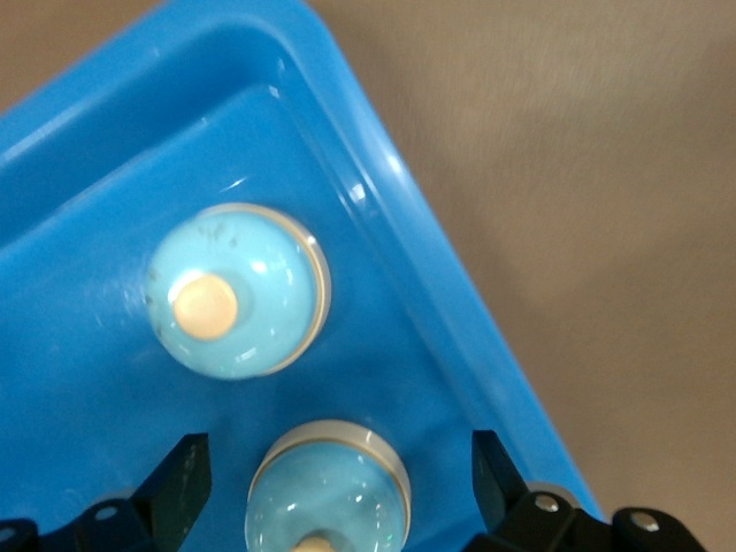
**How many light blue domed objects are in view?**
Two

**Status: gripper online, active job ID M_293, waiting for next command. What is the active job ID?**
M_293

**Which sits in front relative to the camera, the surface at [97, 23] or the blue bell at [329, 489]? Answer in a sentence.**
Out of the surface at [97, 23] and the blue bell at [329, 489], closest to the camera is the blue bell at [329, 489].

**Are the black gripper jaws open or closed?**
The gripper jaws are open, with a wide gap between them.

**Can you tell how far the surface at [521, 36] is from the camera, in centimeters? No need to be exact. Answer in a sentence.**
The estimated depth of the surface at [521, 36] from the camera is 16 cm.

**is the surface at [204, 41] nearer to camera compared to the surface at [48, 227]**
Yes.

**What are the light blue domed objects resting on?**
They are resting in a blue plastic tray.

